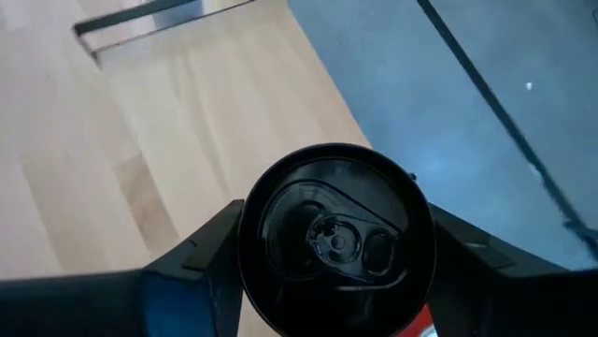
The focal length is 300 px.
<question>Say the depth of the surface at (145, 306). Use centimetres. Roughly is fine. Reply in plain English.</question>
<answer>In camera coordinates, the surface at (145, 306) has a depth of 4 cm.</answer>
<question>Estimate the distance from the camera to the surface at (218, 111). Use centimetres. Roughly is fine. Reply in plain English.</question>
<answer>The surface at (218, 111) sits 29 cm from the camera.</answer>
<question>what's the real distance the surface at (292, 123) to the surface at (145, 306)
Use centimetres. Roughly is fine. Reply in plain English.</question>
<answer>distance from the surface at (292, 123) to the surface at (145, 306) is roughly 26 cm</answer>
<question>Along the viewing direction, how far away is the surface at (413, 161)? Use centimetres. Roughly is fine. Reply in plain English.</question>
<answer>In this image, the depth of the surface at (413, 161) is roughly 140 cm.</answer>
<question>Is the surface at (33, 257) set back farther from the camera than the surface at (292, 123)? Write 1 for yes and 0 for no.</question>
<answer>1</answer>
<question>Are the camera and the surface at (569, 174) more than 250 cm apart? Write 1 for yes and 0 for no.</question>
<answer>0</answer>
